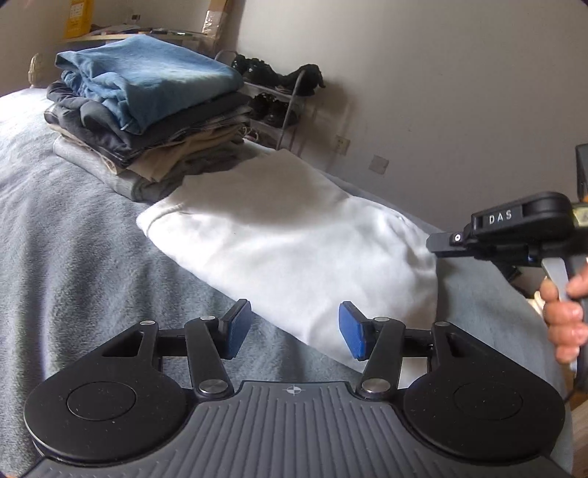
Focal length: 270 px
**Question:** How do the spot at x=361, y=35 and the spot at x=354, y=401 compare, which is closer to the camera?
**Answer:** the spot at x=354, y=401

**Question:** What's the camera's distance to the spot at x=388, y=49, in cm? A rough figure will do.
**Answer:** 102 cm

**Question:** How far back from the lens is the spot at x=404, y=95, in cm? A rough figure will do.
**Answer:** 111 cm

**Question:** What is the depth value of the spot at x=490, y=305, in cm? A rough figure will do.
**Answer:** 31 cm

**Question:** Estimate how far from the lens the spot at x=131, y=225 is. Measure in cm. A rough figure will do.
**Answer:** 23 cm

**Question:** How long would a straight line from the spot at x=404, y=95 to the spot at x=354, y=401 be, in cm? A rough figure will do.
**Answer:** 139 cm

